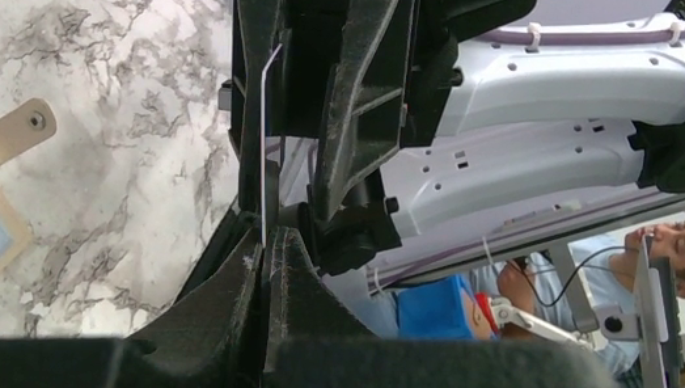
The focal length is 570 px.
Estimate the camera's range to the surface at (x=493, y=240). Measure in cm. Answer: 83.7 cm
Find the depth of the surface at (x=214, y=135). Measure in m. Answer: 0.553 m
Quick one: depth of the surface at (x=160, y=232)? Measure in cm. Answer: 41.9 cm
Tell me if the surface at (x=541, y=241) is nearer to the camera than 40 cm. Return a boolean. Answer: False
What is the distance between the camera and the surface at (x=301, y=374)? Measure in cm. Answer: 3.2 cm
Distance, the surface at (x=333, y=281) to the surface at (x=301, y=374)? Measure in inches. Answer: 27.7 in
